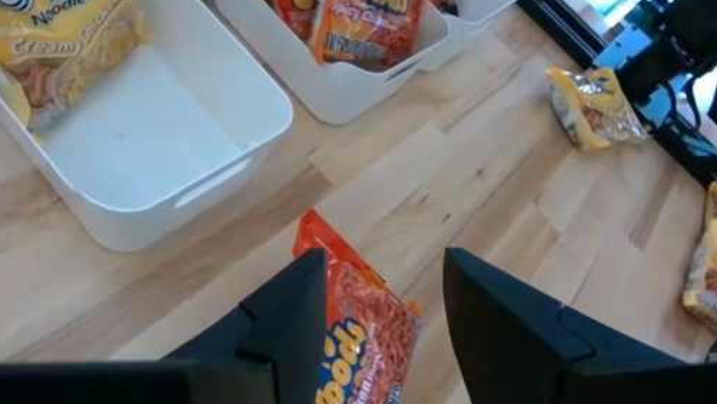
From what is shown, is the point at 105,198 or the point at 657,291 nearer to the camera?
the point at 105,198

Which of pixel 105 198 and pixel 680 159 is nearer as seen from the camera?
pixel 105 198

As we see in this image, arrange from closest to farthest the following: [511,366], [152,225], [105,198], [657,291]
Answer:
[511,366] < [152,225] < [105,198] < [657,291]

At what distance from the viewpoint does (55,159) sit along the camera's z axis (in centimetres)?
29.9

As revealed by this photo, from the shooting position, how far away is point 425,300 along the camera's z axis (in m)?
0.379

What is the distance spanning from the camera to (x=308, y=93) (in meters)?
0.403

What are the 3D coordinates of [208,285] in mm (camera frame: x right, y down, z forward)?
(-101, 56, 309)

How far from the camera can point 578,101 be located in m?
0.557

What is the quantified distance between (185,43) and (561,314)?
0.347 meters

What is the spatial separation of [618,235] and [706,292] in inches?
3.89

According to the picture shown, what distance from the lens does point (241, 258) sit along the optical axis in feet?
1.077

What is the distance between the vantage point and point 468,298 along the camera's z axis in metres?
0.089

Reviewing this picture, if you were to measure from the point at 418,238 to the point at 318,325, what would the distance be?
1.056 feet

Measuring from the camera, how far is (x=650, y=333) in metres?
0.473

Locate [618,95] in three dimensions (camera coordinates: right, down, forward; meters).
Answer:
(0.338, -0.139, 0.607)

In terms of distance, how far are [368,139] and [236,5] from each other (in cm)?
16.8

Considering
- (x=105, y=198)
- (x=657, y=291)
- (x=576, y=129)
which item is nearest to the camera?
(x=105, y=198)

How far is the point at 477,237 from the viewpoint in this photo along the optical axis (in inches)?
17.14

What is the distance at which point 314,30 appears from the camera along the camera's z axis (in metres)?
0.371

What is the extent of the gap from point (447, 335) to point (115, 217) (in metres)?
0.257

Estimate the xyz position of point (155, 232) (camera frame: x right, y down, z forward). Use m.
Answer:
(-0.128, 0.019, 0.287)

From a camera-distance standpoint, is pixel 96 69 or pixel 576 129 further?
pixel 576 129

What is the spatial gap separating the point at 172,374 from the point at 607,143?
0.596 m
